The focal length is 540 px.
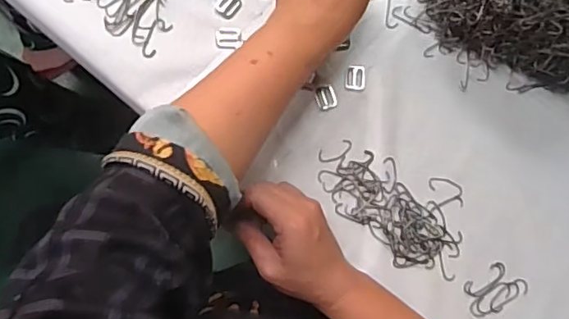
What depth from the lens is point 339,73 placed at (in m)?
0.505

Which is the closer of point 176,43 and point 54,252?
point 54,252

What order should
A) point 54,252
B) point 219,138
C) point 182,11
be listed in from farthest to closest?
point 182,11
point 219,138
point 54,252

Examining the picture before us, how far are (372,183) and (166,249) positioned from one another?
0.767ft

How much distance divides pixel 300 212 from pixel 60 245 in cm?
18.0

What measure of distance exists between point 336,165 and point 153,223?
21.7cm

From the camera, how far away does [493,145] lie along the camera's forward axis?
513 mm

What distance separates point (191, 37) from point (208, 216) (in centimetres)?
21.5

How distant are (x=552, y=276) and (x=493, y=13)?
245 millimetres

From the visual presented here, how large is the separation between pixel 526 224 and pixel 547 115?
0.107 m

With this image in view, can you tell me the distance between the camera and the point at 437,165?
0.503m

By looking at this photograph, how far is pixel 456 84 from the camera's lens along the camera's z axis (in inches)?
20.26

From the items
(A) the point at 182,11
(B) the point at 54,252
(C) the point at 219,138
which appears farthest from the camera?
(A) the point at 182,11

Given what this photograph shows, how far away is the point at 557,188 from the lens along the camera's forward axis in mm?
517

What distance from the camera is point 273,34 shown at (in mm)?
401

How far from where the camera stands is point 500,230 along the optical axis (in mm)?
502

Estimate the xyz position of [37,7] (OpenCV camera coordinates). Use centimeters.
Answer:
(-22.1, -13.6, 48.5)

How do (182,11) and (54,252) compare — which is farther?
(182,11)

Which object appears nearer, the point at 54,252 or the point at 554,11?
the point at 54,252

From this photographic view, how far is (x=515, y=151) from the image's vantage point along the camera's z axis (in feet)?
1.690

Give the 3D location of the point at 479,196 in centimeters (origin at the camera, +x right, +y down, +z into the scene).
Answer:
(18.2, 3.4, 50.4)

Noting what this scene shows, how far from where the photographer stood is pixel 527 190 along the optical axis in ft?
1.685

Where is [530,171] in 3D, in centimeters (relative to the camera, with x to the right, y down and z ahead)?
(23.4, 1.2, 51.6)
